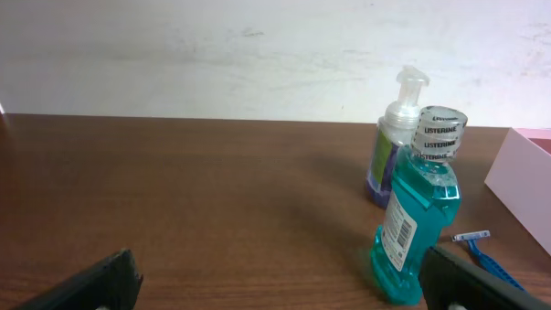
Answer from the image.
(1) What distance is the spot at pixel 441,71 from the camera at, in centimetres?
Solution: 57.6 cm
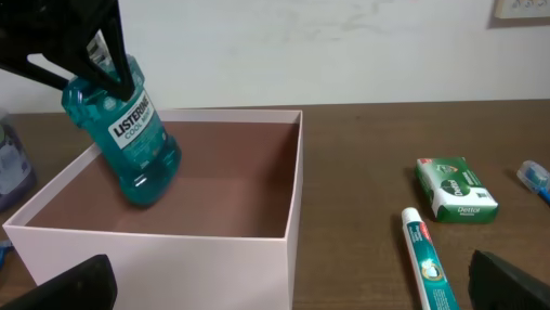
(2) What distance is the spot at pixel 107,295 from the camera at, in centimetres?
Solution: 9.4 cm
